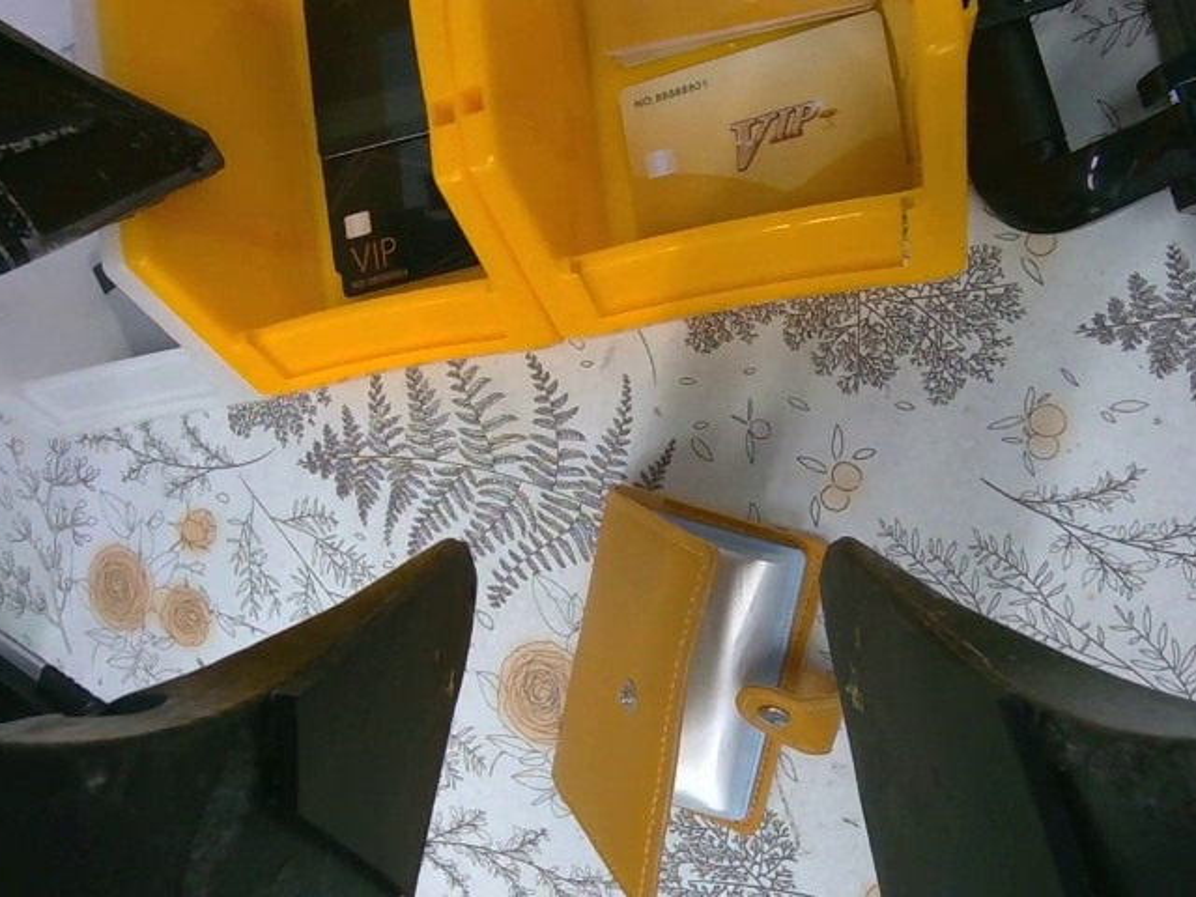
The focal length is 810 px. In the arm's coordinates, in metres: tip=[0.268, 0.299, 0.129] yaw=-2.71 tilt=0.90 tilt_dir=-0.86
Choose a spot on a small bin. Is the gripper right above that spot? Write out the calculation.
Small bin: pixel (524, 83)
Spot straight below the gripper: (775, 505)
Gap right in the image ~ -0.056 m
Gap up in the image ~ 0.120 m
Image right, in the arm's axes = (cos(yaw), sin(yaw)) = (cos(-2.71), sin(-2.71)) = (-0.908, -0.418)
Image up, in the arm's axes = (-sin(yaw), cos(yaw)) = (0.418, -0.908)
Move = gap right * image right + gap up * image up = -0.056 * (-0.908, -0.418) + 0.120 * (0.418, -0.908) = (0.101, -0.086) m
New position = tip + move = (0.268, 0.299) + (0.101, -0.086) = (0.369, 0.213) m
Length of the move = sqrt(0.101**2 + (-0.086)**2) = 0.133 m
Lined up (within 0.02 m)? 0.133 >= 0.02, so no
